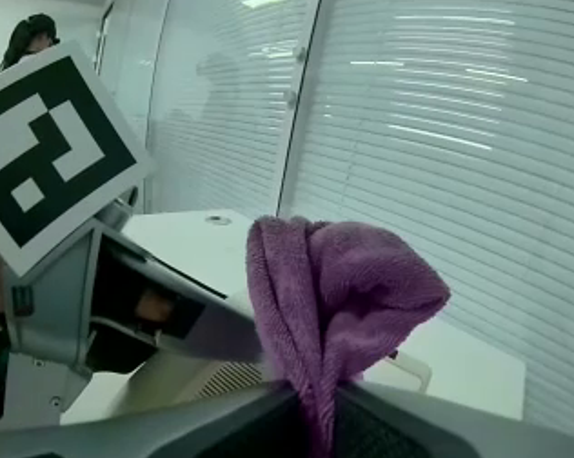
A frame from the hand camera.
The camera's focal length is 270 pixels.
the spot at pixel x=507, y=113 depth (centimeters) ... 33
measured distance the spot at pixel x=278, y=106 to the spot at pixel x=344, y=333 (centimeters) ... 67
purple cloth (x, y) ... x=329, y=288
